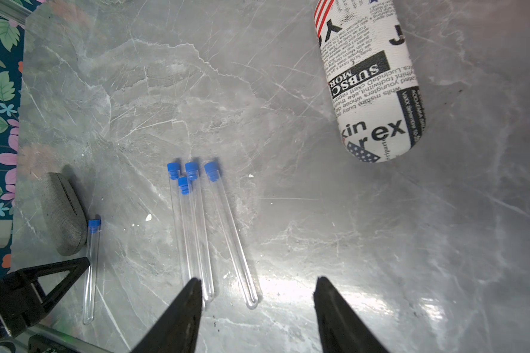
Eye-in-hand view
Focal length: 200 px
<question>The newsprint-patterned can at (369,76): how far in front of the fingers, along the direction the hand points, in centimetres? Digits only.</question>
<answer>10.8</answer>
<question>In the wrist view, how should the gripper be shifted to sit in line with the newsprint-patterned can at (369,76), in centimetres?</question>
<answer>8.9 right, 8.2 up</answer>
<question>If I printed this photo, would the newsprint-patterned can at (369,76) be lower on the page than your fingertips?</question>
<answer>no</answer>
